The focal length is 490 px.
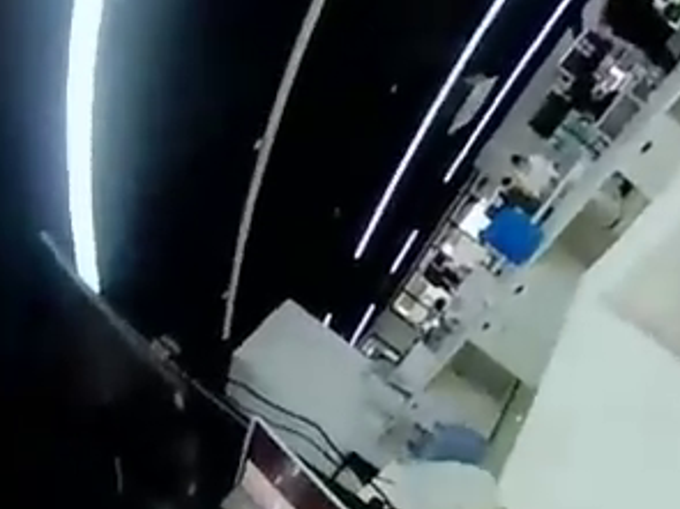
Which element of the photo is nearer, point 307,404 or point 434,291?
point 307,404

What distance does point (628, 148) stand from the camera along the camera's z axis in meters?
2.227

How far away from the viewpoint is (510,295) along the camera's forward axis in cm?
281.2

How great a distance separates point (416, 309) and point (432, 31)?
2.907 meters

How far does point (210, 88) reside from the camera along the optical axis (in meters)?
2.592

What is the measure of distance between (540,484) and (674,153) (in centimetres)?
203.3

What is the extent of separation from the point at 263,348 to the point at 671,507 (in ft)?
14.701

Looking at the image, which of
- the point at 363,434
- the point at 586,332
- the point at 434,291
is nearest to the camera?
the point at 586,332

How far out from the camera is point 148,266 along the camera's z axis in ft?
10.426

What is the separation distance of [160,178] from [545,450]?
2.674 m

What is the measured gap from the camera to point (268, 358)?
450.9cm

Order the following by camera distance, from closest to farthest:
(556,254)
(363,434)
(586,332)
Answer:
(586,332) → (556,254) → (363,434)

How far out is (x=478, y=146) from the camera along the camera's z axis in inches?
208.38

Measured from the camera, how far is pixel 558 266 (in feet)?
8.827

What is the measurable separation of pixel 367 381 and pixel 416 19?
3101 millimetres

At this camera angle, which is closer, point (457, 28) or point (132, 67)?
point (132, 67)

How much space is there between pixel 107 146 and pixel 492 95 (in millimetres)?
4198

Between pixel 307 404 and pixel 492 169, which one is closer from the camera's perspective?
pixel 307 404

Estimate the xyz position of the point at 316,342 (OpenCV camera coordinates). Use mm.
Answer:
(-226, 820, 4568)

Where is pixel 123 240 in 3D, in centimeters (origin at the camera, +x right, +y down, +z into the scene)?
(-136.0, -14.4, 282.8)

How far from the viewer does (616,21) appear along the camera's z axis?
3088 millimetres

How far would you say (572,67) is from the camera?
13.694 ft

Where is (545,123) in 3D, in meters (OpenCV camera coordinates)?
(2.074, -1.482, 4.719)
